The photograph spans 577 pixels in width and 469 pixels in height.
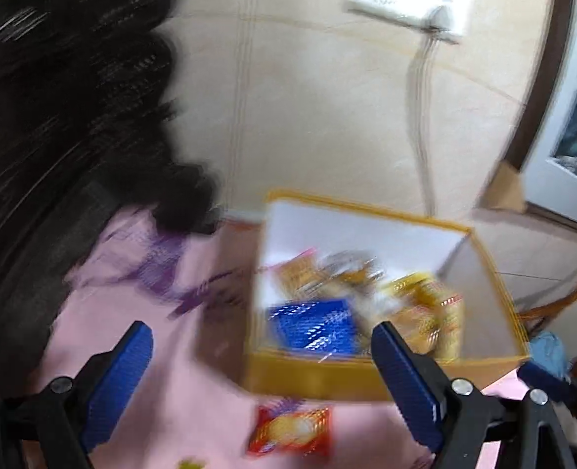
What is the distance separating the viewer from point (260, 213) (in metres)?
0.535

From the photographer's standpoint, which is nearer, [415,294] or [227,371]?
[227,371]

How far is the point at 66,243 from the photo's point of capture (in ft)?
0.984

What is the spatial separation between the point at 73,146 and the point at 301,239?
0.352 meters

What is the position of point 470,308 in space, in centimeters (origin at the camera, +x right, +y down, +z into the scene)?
(27.7, 10.8, 39.1)

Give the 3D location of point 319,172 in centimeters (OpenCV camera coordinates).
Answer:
(5.1, -10.2, 49.1)

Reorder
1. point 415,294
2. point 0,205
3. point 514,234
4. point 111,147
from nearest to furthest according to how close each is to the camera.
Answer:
point 0,205 → point 111,147 → point 415,294 → point 514,234

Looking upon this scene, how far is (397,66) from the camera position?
14.53 inches

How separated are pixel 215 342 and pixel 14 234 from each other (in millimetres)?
266

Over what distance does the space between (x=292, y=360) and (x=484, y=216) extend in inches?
21.35

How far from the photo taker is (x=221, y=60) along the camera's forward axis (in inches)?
14.43

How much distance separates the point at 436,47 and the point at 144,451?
0.620m

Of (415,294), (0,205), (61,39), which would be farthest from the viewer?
(415,294)

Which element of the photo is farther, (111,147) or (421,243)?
(421,243)

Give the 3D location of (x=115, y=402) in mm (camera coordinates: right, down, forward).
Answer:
(-53, 53, 73)

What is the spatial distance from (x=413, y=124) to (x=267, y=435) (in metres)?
0.463

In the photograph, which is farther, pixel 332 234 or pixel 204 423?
pixel 332 234

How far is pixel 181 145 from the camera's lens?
0.452 meters

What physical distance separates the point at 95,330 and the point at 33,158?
222 millimetres

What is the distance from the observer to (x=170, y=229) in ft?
1.507

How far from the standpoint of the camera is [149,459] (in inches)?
8.57

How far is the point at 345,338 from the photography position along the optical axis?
1.003ft

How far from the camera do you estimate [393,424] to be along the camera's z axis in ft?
0.966
